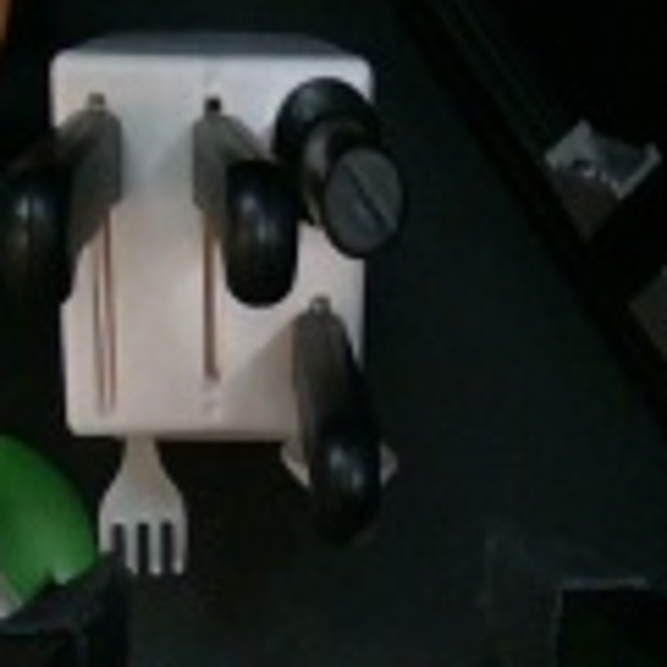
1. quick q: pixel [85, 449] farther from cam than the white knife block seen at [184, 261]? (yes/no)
yes
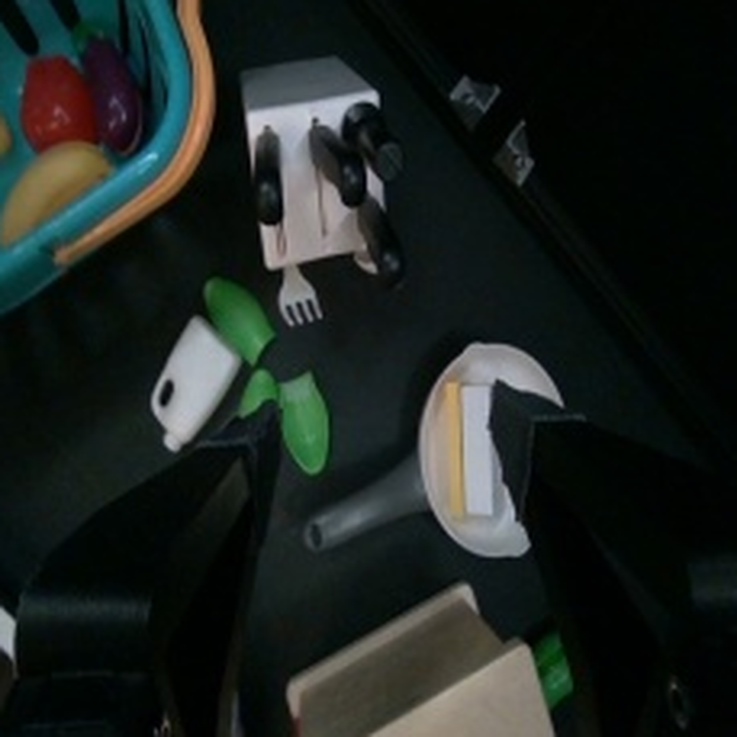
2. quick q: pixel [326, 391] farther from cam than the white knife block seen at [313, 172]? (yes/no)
yes
